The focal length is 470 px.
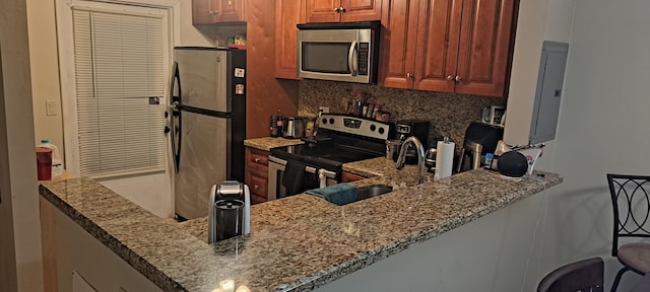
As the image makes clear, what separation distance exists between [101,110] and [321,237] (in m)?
3.32

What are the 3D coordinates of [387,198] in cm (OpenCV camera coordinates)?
(22, 19, 167)

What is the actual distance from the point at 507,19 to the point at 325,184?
1476 millimetres

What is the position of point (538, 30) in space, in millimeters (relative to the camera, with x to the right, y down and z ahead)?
(1040, -561, 2295)

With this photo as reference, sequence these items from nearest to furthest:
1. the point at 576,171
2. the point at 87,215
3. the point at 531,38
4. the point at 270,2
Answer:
the point at 87,215 → the point at 531,38 → the point at 576,171 → the point at 270,2

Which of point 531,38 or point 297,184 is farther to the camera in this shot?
point 297,184

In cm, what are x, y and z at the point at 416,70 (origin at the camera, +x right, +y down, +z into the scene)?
(58, -48, 298)

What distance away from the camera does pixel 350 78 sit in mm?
3254

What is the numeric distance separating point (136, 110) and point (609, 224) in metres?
3.68

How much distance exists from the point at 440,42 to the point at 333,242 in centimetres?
194

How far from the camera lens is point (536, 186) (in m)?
1.93

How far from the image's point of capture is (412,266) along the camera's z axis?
158cm

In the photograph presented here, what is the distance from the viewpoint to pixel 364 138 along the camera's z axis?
11.7ft

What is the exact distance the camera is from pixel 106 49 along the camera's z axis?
12.8ft

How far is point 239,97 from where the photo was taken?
12.3 feet

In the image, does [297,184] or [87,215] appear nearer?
[87,215]

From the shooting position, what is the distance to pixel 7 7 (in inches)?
75.2

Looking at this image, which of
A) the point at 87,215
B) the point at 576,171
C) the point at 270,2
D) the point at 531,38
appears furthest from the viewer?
the point at 270,2

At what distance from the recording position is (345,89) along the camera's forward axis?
12.5 ft

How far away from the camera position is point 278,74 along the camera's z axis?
12.7 feet

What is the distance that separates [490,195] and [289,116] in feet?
8.54

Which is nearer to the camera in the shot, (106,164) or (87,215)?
(87,215)

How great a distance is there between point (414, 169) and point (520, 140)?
759 millimetres
